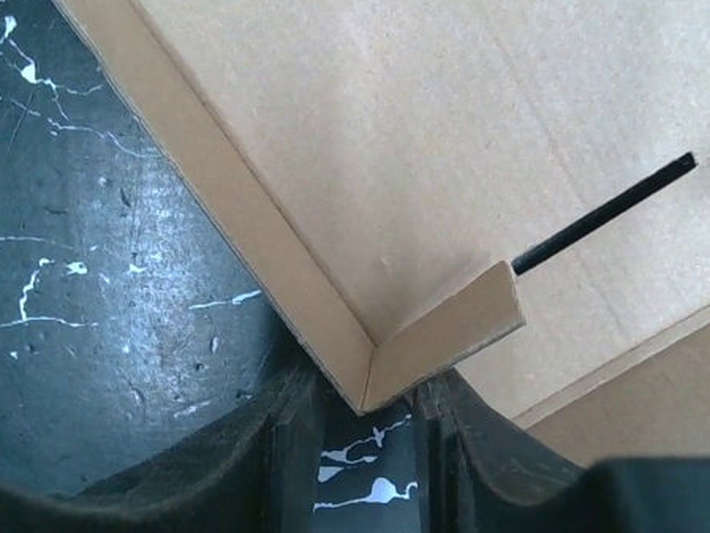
Q: Checking: how far is the surface at [500, 381] from my camera right now (millimetres)?
A: It's roughly 159 millimeters from the lens.
Q: How far off is the surface at [228, 426] from the surface at [320, 37] (millimetres)?
A: About 93 millimeters.
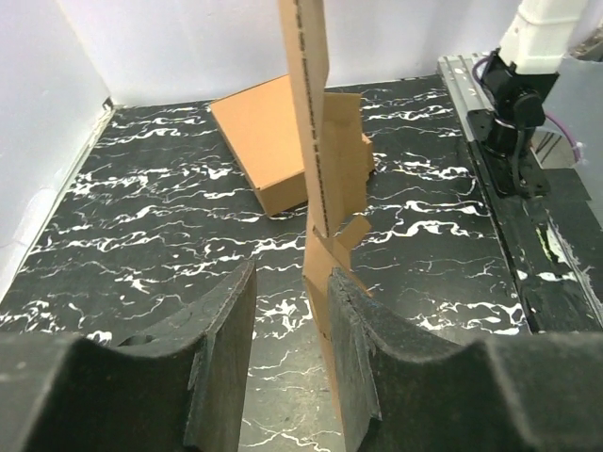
Q: Checking: how far is the surface at [187, 47] from my camera right now (millimetres)?
A: It's roughly 767 millimeters from the lens.
Q: How far off is the surface at [283, 423] from the surface at [21, 174] (millimetres)?
A: About 591 millimeters.
